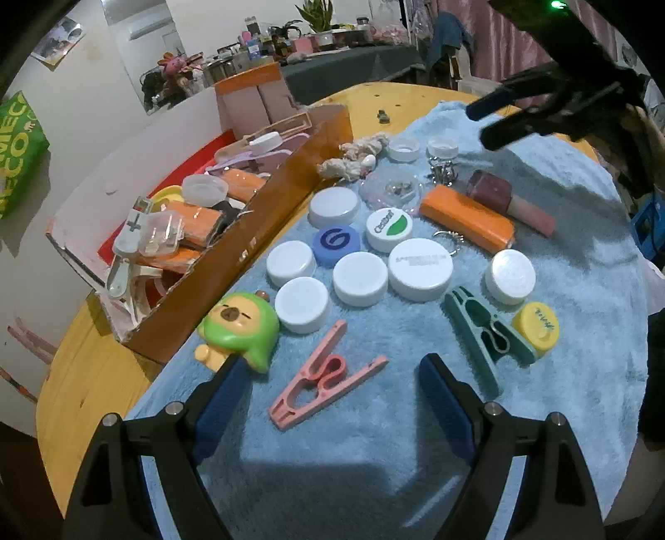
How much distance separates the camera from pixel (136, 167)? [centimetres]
21.5 cm
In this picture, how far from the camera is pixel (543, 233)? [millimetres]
142 mm
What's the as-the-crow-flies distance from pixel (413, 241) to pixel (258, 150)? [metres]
0.155 m
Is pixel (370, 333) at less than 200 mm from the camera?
yep
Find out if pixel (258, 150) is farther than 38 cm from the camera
nope
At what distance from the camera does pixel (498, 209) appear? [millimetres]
151 mm
